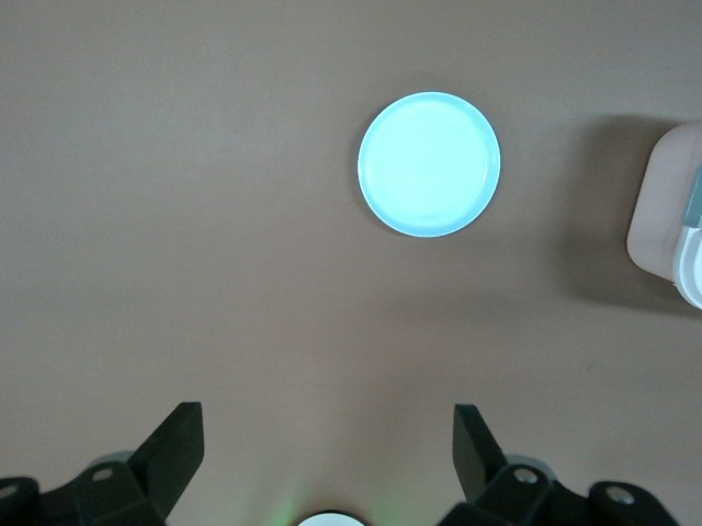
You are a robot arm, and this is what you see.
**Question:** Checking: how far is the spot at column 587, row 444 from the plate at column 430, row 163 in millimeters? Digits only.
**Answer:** 497

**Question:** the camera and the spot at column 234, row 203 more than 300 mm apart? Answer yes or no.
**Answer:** yes

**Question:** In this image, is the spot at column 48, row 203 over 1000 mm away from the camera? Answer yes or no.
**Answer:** no

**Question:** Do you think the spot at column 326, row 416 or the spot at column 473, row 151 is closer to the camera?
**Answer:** spot at column 473, row 151

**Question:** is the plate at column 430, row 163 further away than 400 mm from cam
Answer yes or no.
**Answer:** yes

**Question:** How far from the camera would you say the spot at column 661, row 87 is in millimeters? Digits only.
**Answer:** 545

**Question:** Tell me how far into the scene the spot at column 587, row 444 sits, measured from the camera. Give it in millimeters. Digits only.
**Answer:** 655

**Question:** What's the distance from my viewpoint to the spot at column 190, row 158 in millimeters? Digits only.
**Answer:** 574

